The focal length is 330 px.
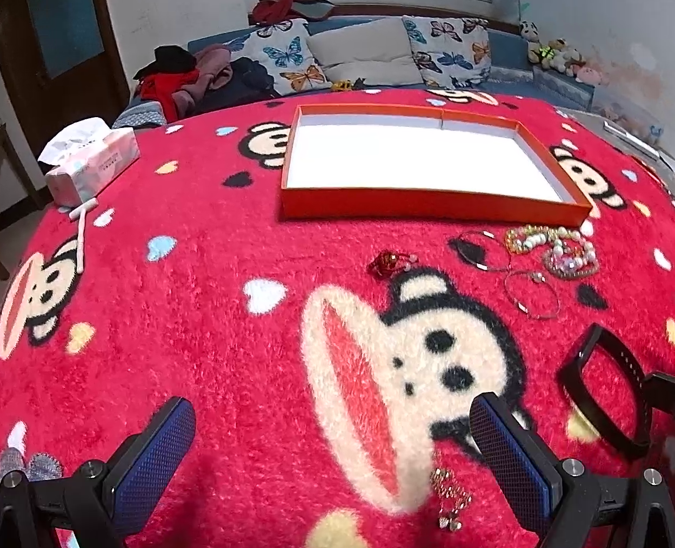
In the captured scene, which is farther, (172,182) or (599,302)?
(172,182)

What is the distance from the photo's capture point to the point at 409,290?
223 mm

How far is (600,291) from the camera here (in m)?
0.220

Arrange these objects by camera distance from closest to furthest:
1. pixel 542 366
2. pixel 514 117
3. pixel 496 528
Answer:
pixel 496 528 → pixel 542 366 → pixel 514 117

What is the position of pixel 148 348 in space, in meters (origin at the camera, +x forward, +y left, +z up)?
(0.197, 0.129, -0.049)

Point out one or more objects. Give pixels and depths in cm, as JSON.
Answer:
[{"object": "red monkey-print table", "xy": [234, 335], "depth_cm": 20.3}]

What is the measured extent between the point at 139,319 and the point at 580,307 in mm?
338

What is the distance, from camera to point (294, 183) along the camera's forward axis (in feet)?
1.009

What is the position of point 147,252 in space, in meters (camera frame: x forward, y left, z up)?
(0.261, 0.168, 0.022)

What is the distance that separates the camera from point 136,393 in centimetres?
17.4

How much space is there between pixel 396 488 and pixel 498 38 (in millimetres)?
2554

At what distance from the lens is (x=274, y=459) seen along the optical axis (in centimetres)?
15.1

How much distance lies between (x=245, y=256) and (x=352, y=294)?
9.0cm

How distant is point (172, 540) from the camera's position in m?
0.116

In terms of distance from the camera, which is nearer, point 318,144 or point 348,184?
point 348,184

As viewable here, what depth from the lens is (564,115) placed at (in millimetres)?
510

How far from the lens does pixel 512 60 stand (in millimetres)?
1760

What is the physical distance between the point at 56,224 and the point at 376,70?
1735mm
